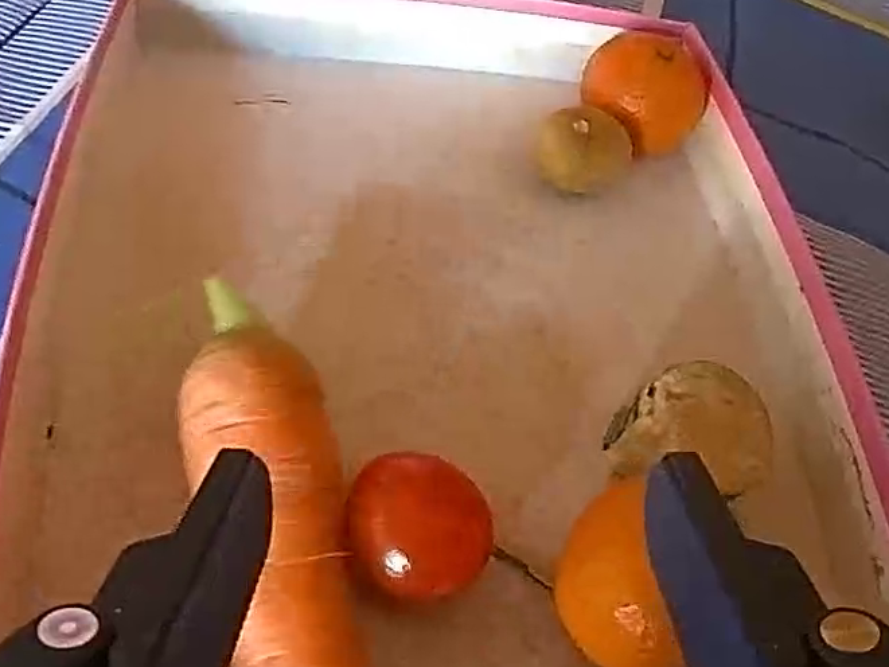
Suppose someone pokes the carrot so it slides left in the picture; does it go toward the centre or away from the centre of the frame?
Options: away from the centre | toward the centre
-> away from the centre
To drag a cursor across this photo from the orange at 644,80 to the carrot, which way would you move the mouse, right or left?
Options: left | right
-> left
